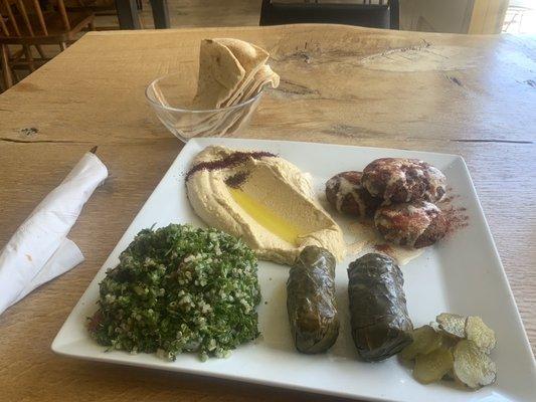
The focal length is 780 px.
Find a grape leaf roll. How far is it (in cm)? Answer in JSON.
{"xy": [378, 308], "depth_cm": 51.5}
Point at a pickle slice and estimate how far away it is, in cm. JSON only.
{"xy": [473, 365], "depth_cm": 49.3}
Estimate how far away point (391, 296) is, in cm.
52.7
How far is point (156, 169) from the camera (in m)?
0.732
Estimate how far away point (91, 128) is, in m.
0.807
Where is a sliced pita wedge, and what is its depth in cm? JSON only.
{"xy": [216, 74], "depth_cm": 76.9}
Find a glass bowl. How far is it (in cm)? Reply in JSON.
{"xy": [192, 119], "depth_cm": 73.5}
